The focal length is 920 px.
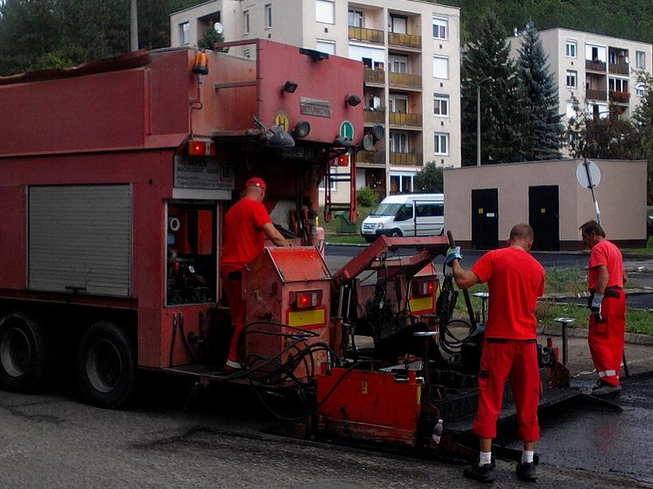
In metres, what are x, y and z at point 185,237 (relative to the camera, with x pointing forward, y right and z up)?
(8.93, -1.36, 0.07)

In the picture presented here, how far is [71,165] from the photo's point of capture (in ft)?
29.8

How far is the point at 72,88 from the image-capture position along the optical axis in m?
9.05

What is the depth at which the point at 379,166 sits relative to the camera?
63998 mm

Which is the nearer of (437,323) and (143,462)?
(143,462)

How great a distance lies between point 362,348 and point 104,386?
264cm

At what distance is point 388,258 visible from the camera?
862 cm

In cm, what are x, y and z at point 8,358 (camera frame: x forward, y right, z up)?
(1000, -346, -124)

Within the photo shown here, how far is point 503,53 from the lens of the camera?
6546 cm

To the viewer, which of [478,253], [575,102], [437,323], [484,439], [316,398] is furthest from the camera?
[575,102]

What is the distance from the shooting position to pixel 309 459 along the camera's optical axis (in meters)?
7.04

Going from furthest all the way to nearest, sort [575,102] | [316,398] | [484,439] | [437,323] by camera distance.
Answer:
[575,102] → [437,323] → [316,398] → [484,439]

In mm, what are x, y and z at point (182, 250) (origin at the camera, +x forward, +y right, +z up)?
(8871, -1386, -61)

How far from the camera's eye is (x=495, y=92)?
65.6 metres

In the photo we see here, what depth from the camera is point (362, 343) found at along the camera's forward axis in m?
13.0

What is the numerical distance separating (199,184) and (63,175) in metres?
1.54

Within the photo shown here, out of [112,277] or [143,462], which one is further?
[112,277]

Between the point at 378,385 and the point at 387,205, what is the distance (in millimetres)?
35660

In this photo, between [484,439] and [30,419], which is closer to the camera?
[484,439]

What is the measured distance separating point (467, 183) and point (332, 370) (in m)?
31.4

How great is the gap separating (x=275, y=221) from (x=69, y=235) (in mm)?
2111

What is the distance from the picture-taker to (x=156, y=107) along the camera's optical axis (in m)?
8.45

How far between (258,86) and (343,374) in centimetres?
278
